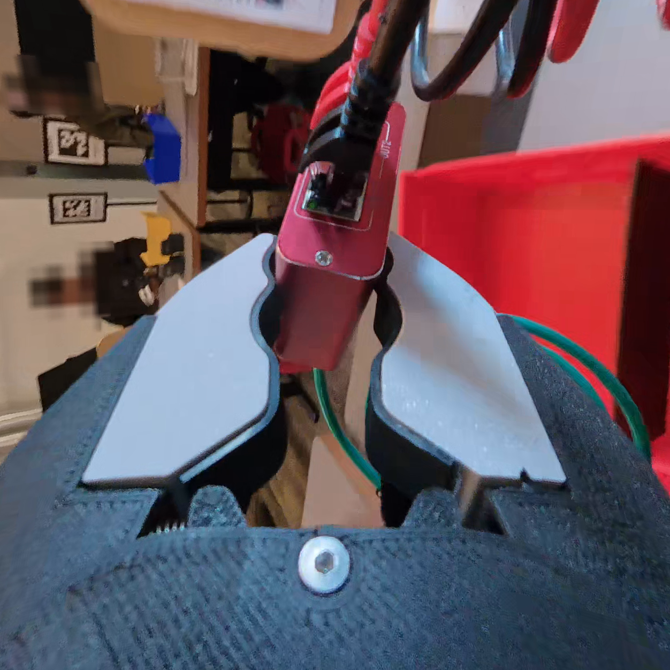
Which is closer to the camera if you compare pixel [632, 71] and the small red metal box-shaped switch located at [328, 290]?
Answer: The closer one is the small red metal box-shaped switch located at [328, 290].
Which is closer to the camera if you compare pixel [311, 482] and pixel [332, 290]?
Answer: The closer one is pixel [332, 290].
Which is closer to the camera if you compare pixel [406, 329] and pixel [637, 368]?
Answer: The closer one is pixel [406, 329].
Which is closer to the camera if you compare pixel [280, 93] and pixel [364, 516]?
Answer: The closer one is pixel [364, 516].
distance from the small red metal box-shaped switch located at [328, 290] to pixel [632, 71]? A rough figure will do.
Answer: About 35cm, straight-line.
